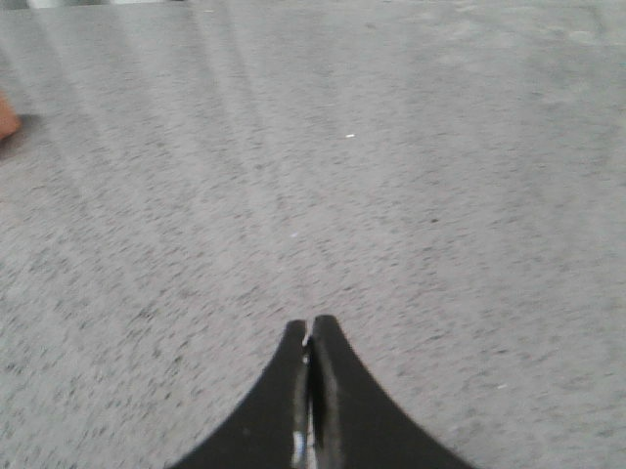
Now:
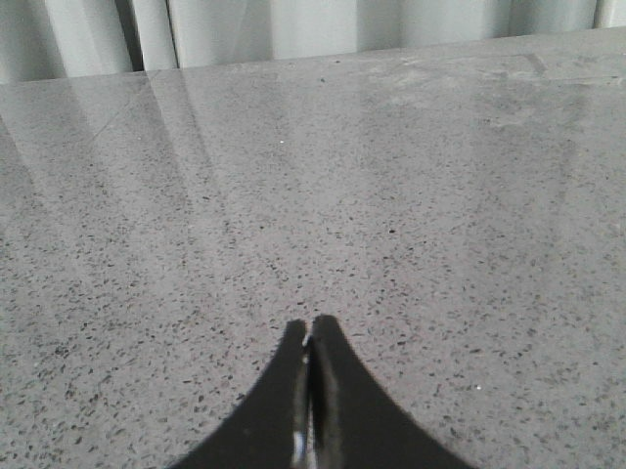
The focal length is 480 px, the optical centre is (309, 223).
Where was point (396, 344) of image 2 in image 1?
[431, 338]
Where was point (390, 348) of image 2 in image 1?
[425, 341]
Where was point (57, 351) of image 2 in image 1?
[141, 314]
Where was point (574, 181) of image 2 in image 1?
[617, 178]
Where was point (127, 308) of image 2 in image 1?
[196, 278]
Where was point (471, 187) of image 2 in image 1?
[515, 176]
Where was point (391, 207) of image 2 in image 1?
[435, 193]
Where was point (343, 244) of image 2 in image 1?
[388, 231]
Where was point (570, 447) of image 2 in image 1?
[572, 447]
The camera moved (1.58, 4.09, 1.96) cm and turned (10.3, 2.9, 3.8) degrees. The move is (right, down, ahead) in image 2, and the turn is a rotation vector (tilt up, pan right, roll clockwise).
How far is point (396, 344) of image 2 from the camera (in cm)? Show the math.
Match in image 1: (431, 338)
Lens distortion: small
Corrected for the turn = (431, 338) rotated by (-10.3, -2.9, -3.8) degrees = (423, 424)
Disparity in y = 424 − 344 = 80 px
Pixels from centre = 424 − 223 = 201 px
Depth = (focal length × move down − pixels from centre × move ahead) ÷ disparity = (480 × 4.09 − 201 × 1.96) ÷ 80 = (1963.2 − 393.96) ÷ 80 = 1569.24 ÷ 80 = 19.6 cm
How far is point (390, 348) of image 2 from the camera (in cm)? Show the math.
Match in image 1: (425, 341)
Lens distortion: small
Corrected for the turn = (425, 341) rotated by (-10.3, -2.9, -3.8) degrees = (417, 428)
Disparity in y = 428 − 348 = 80 px
Pixels from centre = 428 − 223 = 205 px
Depth = (focal length × move down − pixels from centre × move ahead) ÷ disparity = (480 × 4.09 − 205 × 1.96) ÷ 80 = (1963.2 − 401.8) ÷ 80 = 1561.4 ÷ 80 = 19.5 cm
